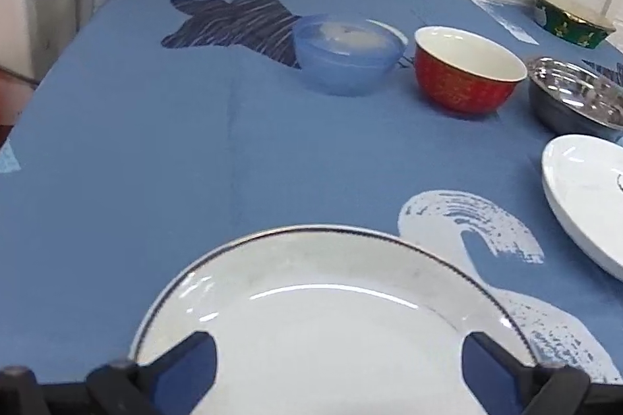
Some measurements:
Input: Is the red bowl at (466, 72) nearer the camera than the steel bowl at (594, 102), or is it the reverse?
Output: Should be the red bowl.
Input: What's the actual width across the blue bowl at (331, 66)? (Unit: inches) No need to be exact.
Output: It's about 3 inches across.
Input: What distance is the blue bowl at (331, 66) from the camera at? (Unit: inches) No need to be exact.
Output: It's about 15 inches away.
